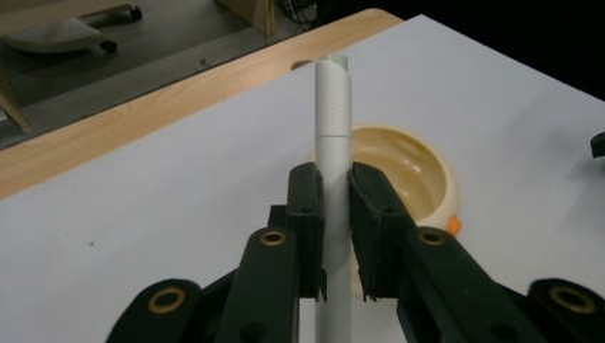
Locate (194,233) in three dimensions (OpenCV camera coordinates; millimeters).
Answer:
(-94, 54, 269)

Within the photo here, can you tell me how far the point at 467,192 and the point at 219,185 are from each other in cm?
24.8

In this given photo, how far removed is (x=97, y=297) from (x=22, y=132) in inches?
53.27

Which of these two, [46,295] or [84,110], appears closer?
[46,295]

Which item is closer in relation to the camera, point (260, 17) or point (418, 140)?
point (418, 140)

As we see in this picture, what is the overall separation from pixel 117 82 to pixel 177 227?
142.5 cm

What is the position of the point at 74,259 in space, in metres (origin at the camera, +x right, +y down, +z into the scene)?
(-0.186, 0.072, 0.251)

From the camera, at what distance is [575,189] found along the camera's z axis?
31.8 cm

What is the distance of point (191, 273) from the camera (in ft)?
0.81

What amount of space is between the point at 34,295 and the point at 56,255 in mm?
32

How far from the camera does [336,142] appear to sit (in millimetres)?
97

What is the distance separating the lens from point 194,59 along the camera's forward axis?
5.053ft

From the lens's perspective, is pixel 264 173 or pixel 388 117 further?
pixel 388 117

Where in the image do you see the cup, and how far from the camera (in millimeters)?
[407,167], 232 millimeters

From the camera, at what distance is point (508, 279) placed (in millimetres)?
256

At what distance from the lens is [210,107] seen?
1.217 ft

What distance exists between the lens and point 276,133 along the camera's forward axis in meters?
0.35

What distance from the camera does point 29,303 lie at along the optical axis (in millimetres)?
229

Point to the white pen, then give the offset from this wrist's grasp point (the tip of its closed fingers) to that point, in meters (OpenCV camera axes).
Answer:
(333, 165), offset (0.000, -0.010, -0.015)
